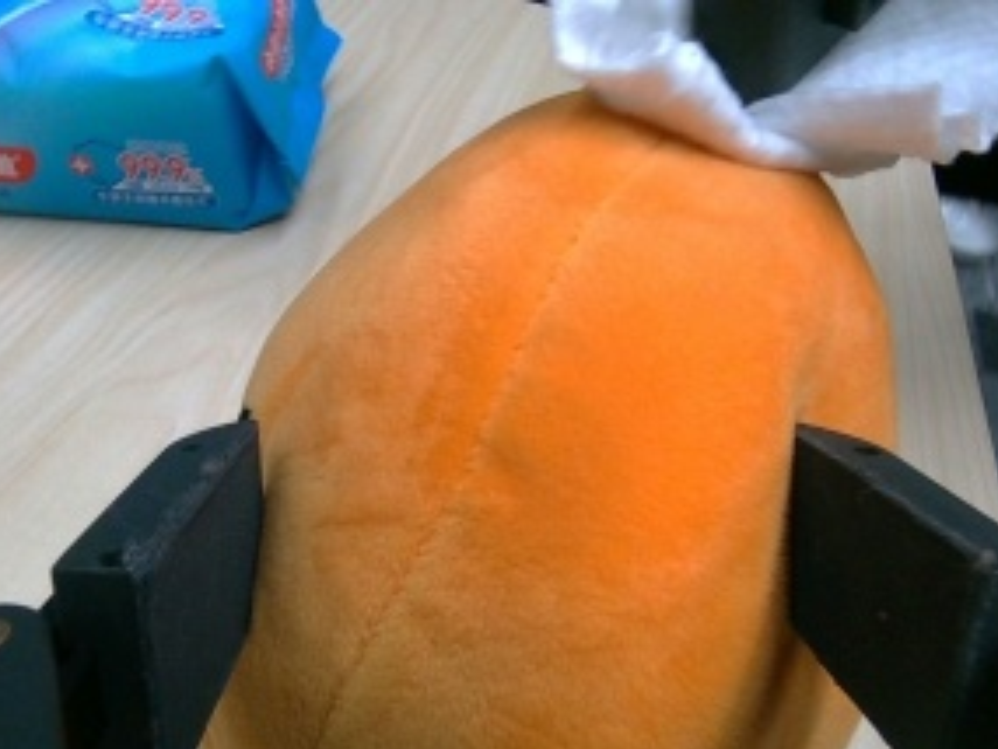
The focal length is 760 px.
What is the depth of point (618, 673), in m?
0.075
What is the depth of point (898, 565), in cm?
7.3
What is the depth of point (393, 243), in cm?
9.3
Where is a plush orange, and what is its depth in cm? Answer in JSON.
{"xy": [527, 673], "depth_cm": 7.5}
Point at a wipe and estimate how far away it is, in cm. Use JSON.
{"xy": [919, 85], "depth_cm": 10.7}
